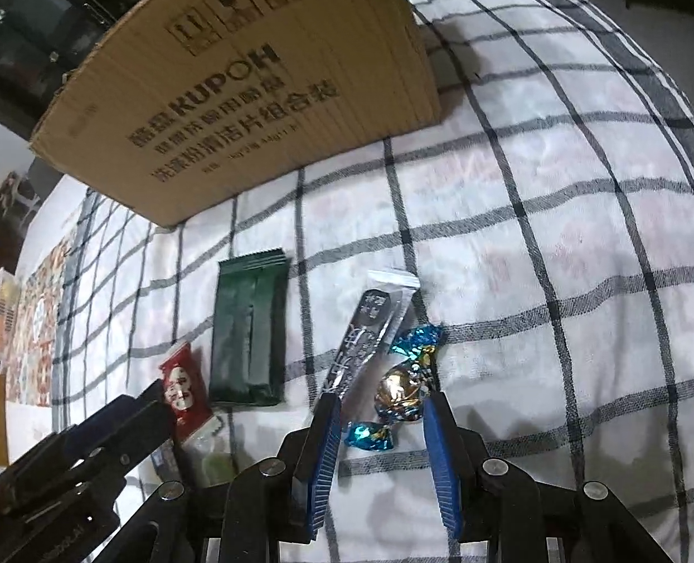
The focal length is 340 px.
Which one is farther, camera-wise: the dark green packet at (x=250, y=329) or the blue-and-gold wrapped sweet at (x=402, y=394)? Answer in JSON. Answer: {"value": "dark green packet"}
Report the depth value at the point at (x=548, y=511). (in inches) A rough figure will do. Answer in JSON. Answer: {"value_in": 2}
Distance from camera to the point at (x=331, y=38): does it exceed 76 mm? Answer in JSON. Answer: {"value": true}
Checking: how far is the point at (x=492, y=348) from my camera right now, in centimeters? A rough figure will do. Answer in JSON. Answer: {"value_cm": 14}
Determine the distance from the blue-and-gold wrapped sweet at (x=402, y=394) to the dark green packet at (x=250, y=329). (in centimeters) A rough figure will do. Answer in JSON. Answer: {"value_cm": 9}
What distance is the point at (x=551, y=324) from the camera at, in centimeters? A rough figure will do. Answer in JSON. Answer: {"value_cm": 13}
